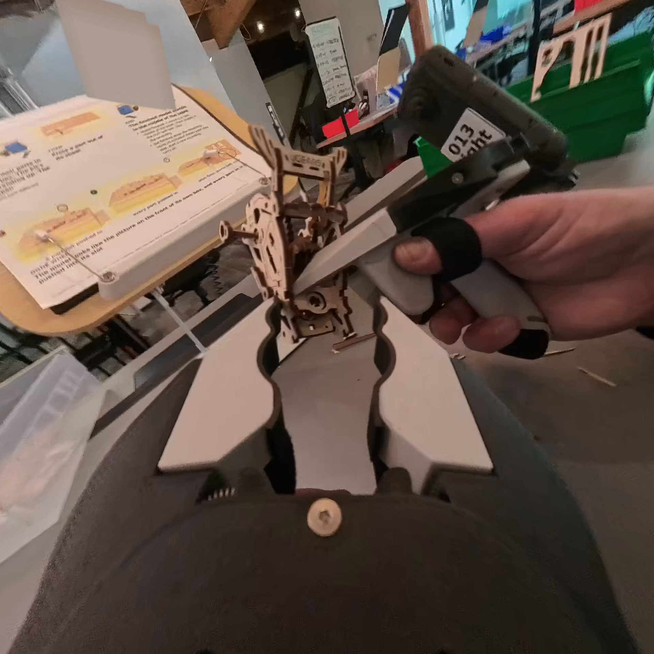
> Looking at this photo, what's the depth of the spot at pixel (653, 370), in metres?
0.174 metres
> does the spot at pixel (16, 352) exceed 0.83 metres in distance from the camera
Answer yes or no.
yes
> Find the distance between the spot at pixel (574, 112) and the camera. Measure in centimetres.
36.4 centimetres
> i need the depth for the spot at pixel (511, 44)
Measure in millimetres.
2908 millimetres
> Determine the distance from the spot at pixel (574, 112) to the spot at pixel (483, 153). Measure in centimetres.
39.2 centimetres
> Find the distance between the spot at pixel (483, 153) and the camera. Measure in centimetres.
13.7 centimetres
